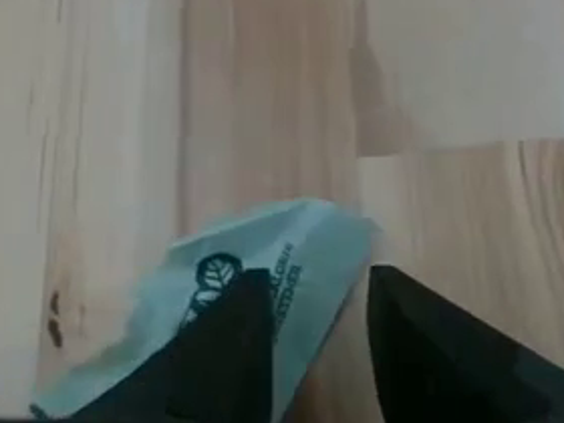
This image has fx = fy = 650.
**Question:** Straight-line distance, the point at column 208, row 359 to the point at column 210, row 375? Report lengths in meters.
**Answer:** 0.004 m

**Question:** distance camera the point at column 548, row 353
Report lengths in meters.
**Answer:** Estimated at 0.108 m.

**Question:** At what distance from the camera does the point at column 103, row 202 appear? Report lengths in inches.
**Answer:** I'd say 5.1 in.

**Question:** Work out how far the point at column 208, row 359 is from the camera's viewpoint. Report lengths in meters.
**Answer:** I'd say 0.073 m.

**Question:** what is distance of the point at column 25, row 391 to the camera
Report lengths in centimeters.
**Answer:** The point at column 25, row 391 sits about 11.9 cm away.

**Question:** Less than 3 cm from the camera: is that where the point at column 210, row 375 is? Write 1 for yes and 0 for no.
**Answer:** 0

